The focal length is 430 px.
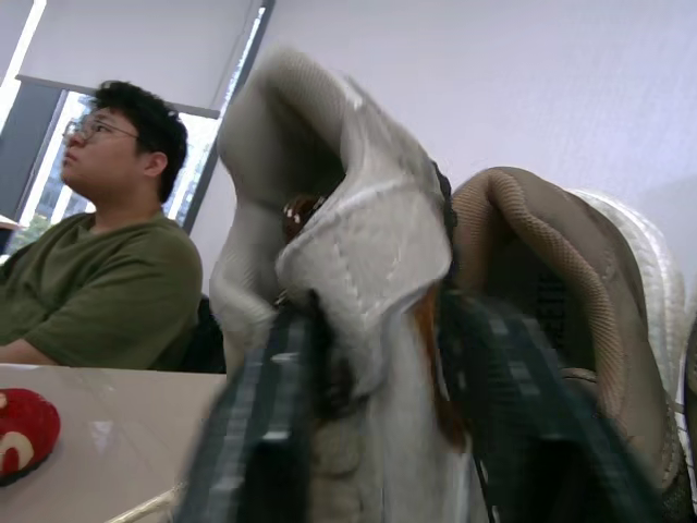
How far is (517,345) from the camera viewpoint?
72 mm

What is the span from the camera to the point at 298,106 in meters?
0.09

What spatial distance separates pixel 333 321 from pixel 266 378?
0.062 ft

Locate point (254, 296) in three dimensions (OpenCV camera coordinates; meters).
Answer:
(-0.020, 0.007, 0.091)

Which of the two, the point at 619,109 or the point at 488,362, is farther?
the point at 619,109

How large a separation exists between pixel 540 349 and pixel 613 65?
3.339 feet

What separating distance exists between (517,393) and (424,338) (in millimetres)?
24

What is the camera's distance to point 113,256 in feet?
2.70

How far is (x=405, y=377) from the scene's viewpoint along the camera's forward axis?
87 mm

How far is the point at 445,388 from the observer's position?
0.287 ft

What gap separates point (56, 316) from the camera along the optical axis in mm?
718

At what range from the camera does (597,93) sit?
85.1 centimetres

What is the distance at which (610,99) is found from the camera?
0.84 m

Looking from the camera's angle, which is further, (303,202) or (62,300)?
(62,300)

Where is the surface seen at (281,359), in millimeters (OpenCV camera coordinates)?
(-11, 15, 69)

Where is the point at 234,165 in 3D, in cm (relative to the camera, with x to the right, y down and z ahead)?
(-2.5, -2.1, 9.4)

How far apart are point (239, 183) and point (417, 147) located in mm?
40

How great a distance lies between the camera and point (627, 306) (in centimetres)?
11.3

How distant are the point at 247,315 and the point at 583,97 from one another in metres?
0.98

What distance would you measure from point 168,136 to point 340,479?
95.8cm
